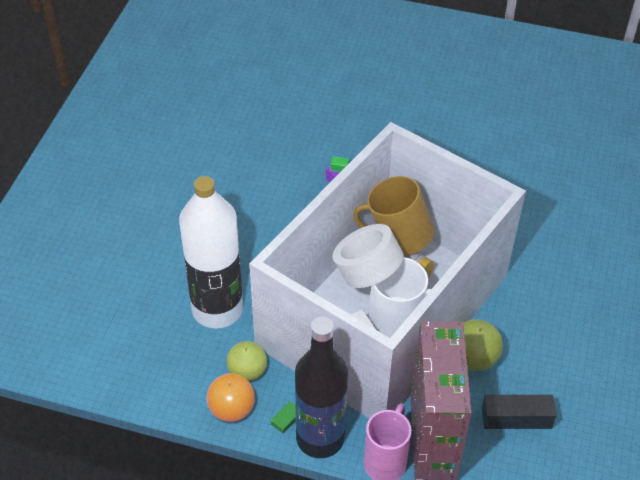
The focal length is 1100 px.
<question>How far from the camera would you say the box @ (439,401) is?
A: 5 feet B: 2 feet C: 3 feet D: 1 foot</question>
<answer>A</answer>
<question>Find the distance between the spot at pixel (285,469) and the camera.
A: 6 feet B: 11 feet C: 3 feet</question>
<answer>A</answer>
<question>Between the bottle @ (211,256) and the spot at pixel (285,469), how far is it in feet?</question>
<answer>1 foot</answer>
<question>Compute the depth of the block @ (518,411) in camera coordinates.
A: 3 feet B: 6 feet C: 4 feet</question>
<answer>B</answer>
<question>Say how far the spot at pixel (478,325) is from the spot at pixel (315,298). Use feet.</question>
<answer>1 foot</answer>
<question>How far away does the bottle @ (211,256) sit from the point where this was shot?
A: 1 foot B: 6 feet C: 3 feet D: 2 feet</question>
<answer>B</answer>
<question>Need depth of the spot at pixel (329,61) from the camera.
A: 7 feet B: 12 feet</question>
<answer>A</answer>
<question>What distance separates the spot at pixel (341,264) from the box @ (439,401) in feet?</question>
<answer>1 foot</answer>
